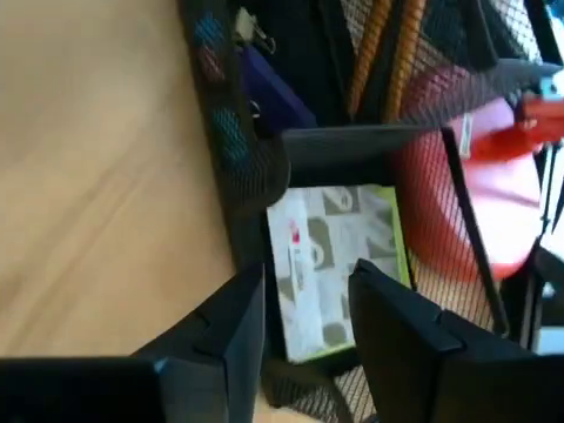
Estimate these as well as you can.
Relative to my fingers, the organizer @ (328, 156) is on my right.
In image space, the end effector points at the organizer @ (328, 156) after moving up.
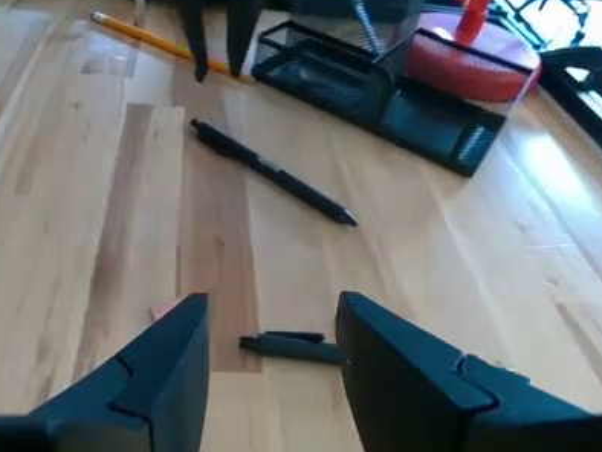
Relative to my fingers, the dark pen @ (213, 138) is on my left.
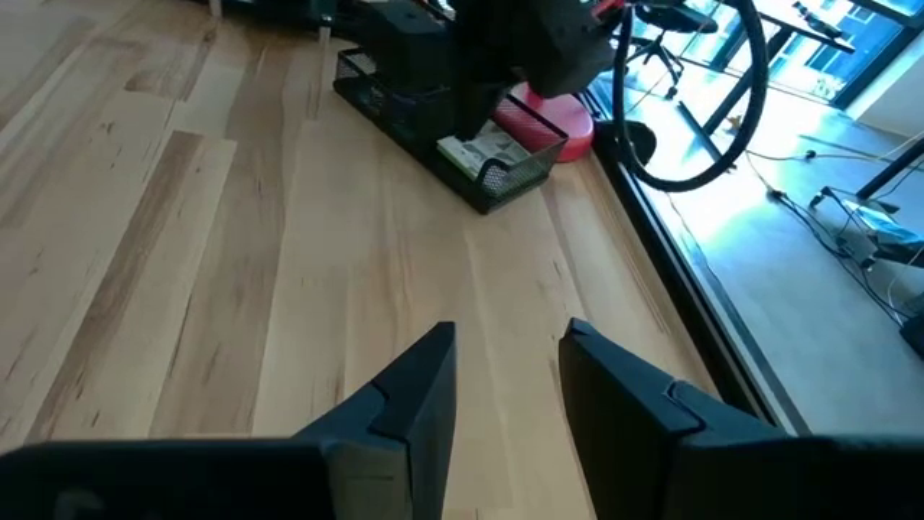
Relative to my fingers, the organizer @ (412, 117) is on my left.
